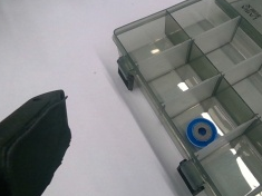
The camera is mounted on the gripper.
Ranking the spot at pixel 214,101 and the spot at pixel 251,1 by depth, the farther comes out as the spot at pixel 251,1.
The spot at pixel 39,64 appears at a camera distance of 28.7 centimetres.
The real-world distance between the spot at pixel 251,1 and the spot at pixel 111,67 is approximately 19.5 centimetres.
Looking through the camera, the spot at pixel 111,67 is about 27.8 centimetres away.
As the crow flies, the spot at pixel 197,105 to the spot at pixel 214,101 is 1.8 centimetres.
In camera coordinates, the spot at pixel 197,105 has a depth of 24.5 centimetres.
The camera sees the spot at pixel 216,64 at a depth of 26.8 centimetres.
